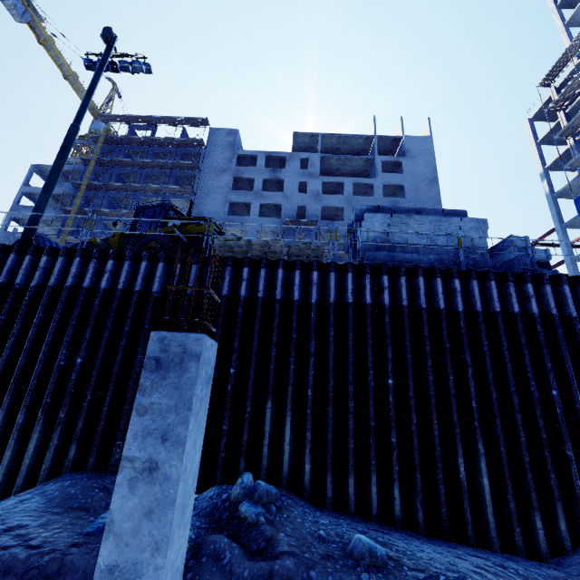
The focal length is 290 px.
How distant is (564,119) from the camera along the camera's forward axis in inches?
1253

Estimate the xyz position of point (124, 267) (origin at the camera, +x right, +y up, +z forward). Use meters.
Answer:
(-4.81, 0.65, 8.44)

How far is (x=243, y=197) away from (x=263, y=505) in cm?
3703

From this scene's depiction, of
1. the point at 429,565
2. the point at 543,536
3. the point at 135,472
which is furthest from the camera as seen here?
the point at 543,536

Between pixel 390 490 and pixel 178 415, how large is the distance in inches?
232

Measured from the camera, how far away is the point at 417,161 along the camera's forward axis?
131 ft

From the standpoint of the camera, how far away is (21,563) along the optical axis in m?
3.95

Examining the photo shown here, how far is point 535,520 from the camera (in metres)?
6.26

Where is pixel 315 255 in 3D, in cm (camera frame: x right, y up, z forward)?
(87, 117, 975)

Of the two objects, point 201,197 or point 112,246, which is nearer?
point 112,246

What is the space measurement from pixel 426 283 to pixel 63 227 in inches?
1734

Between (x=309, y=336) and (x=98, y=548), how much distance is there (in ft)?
17.9

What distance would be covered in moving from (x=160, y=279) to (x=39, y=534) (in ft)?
18.4

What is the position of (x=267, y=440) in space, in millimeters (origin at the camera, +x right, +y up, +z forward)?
(-523, -3555, 6832)

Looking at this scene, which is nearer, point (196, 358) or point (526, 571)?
point (196, 358)

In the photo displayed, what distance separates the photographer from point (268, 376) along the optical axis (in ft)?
24.1

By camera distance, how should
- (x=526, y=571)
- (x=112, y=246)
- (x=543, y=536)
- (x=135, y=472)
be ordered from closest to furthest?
(x=135, y=472) < (x=526, y=571) < (x=543, y=536) < (x=112, y=246)

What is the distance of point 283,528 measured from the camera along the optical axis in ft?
15.8

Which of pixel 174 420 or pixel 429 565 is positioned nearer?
pixel 174 420

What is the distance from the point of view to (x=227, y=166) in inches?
1575

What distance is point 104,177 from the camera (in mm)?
39562

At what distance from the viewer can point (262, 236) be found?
39.1m

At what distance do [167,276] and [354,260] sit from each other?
6474 millimetres
